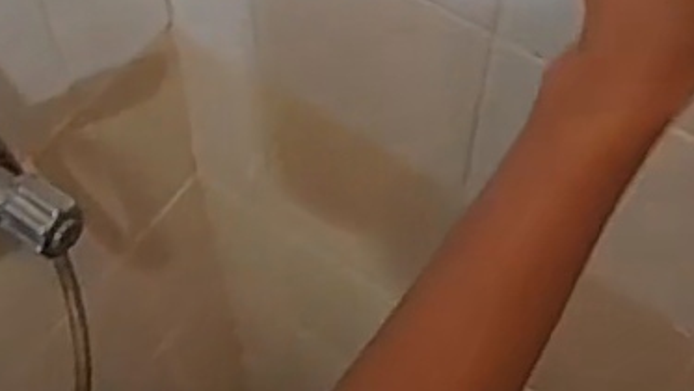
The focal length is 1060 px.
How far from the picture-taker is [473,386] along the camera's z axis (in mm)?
481

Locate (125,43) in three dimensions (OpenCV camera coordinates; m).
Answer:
(-0.189, -0.130, 0.891)

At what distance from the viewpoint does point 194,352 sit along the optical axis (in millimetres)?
1371

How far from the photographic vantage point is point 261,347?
1.46 metres

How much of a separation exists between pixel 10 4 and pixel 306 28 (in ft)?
0.74

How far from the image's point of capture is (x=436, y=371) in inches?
18.66

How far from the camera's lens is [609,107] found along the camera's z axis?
1.508 ft

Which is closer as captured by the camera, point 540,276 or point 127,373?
point 540,276

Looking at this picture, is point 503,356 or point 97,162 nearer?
point 503,356

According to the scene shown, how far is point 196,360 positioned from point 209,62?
529 mm

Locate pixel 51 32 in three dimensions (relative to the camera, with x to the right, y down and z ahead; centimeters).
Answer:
(-22.8, -12.6, 79.8)

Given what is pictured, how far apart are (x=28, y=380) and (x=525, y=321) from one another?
68.8 cm

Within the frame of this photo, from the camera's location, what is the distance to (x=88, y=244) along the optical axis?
39.57 inches

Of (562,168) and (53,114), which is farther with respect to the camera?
(53,114)

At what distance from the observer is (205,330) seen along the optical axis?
1.38 m

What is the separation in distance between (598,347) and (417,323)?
123.5 centimetres

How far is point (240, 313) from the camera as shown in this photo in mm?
1413

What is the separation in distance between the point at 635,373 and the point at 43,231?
1133mm

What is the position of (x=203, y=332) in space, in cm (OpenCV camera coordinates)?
(-18.7, 17.8, 137.5)

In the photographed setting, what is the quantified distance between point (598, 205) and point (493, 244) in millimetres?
48

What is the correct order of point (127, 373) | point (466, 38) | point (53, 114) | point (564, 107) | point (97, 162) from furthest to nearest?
point (127, 373) > point (97, 162) > point (53, 114) > point (466, 38) > point (564, 107)

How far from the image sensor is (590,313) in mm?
1630

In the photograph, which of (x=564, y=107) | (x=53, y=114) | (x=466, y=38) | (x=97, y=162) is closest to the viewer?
(x=564, y=107)
